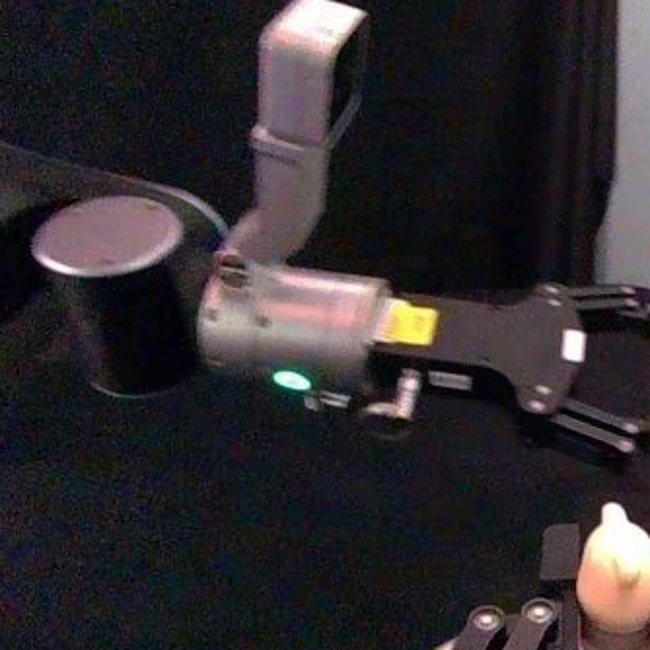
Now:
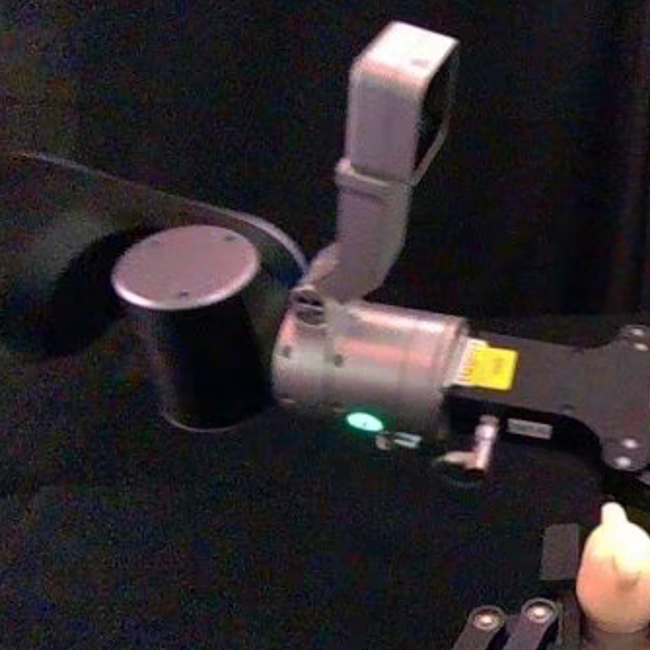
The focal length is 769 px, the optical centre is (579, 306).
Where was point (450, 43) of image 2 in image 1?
[358, 14]
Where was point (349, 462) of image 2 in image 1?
[280, 431]
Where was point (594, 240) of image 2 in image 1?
[522, 215]
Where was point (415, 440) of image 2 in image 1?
[342, 399]
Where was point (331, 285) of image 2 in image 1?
[254, 248]
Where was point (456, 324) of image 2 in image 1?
[377, 285]
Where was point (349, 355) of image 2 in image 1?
[274, 316]
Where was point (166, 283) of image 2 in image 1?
[89, 251]
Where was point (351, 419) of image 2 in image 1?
[278, 378]
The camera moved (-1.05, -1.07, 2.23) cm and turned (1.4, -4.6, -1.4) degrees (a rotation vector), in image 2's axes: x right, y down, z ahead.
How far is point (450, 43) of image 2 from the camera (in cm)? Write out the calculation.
Match in image 1: (358, 14)
Lens distortion: small
Without the rotation = (358, 14) rotated by (-1.4, 4.6, 1.4) degrees = (432, 36)
Parallax in x = 432 − 450 = -18 px
Pixels from centre = 432 − 579 = -147 px
Depth = (focal length × move right − pixels from centre × move ahead) ÷ parallax = (769 × (-1.05) − (-147) × 2.23) ÷ (-18) = (-807.45 − (-327.81)) ÷ (-18) = -479.64 ÷ (-18) = 26.6 cm
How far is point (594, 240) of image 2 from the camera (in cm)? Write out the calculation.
Match in image 1: (522, 215)
Lens distortion: small
Without the rotation = (522, 215) rotated by (-1.4, 4.6, 1.4) degrees = (586, 234)
Parallax in x = 586 − 594 = -8 px, too small to triangulate
Estimated depth ≈ 100.8 cm
